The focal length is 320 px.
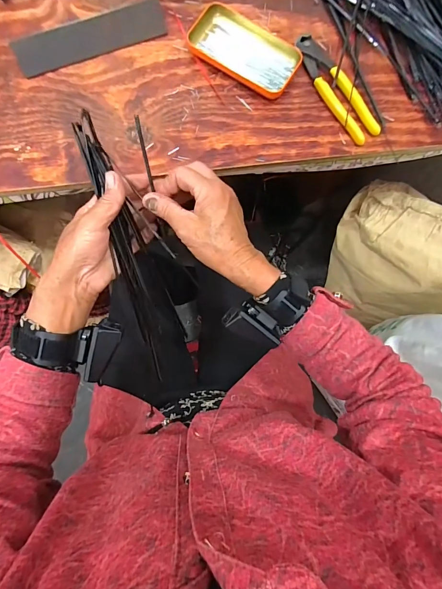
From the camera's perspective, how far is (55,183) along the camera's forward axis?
40.7 centimetres

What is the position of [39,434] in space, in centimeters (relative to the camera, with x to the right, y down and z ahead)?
(-18.4, 14.2, 32.6)

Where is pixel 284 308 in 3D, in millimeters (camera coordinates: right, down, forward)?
(65, 14, 326)

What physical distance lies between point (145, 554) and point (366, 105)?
53.3 cm

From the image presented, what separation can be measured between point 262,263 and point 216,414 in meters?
0.182

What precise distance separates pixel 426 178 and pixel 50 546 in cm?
113.3

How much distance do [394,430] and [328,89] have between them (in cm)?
42.7

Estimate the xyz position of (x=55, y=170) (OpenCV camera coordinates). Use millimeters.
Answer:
(-209, -157, 409)

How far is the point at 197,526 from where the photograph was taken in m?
0.190

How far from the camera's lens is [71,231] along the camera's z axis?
1.051ft

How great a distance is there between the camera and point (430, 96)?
0.455 m

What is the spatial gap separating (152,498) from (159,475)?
28 mm

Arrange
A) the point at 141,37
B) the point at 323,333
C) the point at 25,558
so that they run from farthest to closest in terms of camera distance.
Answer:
1. the point at 141,37
2. the point at 323,333
3. the point at 25,558

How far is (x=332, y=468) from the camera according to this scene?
9.83 inches

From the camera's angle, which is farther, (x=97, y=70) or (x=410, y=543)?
(x=97, y=70)

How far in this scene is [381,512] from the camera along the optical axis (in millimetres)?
202

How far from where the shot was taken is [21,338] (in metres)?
0.322

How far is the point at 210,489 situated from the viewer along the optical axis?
0.757 ft

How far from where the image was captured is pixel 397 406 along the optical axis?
28.0 centimetres

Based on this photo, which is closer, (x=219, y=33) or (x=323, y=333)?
(x=323, y=333)

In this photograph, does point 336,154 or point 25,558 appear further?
point 336,154

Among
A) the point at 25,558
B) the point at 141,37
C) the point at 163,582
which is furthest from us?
the point at 141,37

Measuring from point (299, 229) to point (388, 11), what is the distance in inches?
31.81
